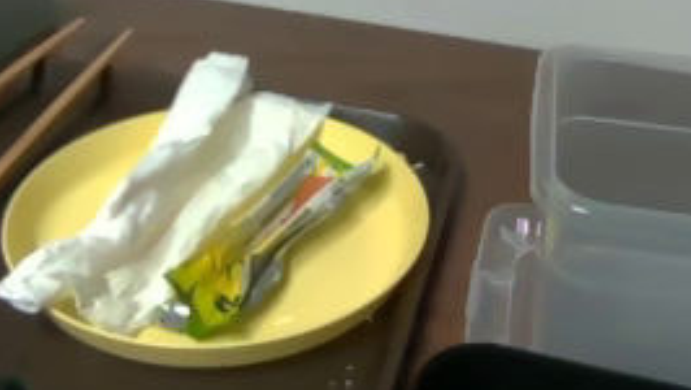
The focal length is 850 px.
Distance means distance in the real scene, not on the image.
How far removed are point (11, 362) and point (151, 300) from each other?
2.13 inches

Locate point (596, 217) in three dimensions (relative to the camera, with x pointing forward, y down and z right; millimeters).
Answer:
(253, 7, 77)

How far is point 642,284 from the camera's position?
0.860 feet

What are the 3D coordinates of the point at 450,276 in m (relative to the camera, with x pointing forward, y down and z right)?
(0.379, 0.037, 0.048)

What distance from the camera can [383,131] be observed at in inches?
18.61

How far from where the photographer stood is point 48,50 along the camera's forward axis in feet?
1.736

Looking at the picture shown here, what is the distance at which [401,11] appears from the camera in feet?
1.998

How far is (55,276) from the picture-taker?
33.1 cm

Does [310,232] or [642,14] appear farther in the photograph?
[642,14]

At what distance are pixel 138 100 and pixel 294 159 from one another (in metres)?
0.130

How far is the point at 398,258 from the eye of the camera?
372 millimetres

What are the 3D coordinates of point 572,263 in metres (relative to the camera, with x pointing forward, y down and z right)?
(0.265, 0.022, 0.073)

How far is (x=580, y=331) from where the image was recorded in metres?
0.291

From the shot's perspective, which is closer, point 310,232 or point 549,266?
point 549,266

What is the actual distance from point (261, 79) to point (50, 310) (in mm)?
244

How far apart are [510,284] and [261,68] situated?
253 mm

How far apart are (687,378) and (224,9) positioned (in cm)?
43.9

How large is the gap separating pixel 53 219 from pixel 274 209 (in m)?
0.100

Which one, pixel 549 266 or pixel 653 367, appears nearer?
pixel 549 266

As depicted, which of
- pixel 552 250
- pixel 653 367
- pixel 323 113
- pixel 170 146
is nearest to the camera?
pixel 552 250

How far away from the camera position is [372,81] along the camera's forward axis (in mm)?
541

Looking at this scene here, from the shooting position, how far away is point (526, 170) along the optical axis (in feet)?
1.504

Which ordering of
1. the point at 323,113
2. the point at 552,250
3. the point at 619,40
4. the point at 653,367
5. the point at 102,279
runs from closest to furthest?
the point at 552,250
the point at 653,367
the point at 102,279
the point at 323,113
the point at 619,40
